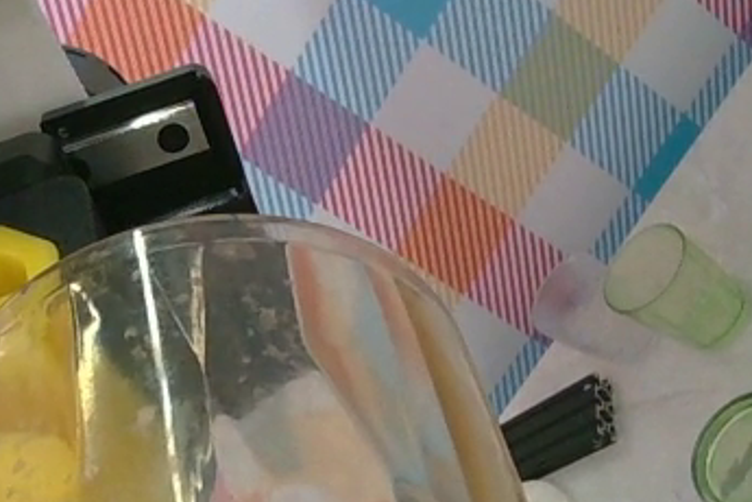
[request] Hey, can you tell me if the green cup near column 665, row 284 is narrower than 20 centimeters? (Y/N)
[reply] Y
[request] Which way must the green cup move to be centred horizontally in the photo, right or left?
[reply] left
